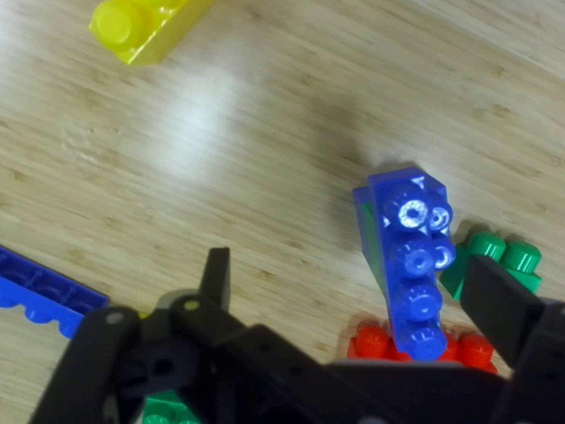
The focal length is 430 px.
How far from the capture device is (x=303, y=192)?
1.185 ft

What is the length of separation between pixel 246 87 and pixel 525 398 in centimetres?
29.2

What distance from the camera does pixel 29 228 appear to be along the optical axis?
1.199ft

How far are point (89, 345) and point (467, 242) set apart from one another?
344mm

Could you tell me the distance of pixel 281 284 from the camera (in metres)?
0.392

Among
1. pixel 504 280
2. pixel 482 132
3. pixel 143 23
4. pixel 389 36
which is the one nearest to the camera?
pixel 504 280

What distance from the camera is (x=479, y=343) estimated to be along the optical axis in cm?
38.7

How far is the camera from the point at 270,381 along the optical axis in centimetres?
8.1

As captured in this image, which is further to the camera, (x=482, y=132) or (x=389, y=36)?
(x=482, y=132)

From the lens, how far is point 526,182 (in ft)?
1.181

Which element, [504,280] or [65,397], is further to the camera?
[504,280]

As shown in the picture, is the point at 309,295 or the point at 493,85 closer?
the point at 493,85

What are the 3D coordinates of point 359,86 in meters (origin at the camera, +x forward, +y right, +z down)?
(0.331, 0.059, -0.096)

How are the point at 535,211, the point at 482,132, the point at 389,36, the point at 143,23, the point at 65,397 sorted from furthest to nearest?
the point at 535,211 > the point at 482,132 > the point at 389,36 > the point at 143,23 > the point at 65,397

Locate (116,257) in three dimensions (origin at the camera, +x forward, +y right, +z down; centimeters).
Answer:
(37.7, -14.7, 4.0)

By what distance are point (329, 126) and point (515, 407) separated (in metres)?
0.286

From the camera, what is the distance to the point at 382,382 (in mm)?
91

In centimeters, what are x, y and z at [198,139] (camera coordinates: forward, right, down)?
(34.3, -6.7, -5.8)

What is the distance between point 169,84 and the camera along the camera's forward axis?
328mm

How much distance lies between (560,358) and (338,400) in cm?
5.2

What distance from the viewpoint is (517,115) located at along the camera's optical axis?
0.342 meters

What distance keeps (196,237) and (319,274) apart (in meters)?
0.114

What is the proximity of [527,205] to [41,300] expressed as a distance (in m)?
0.411
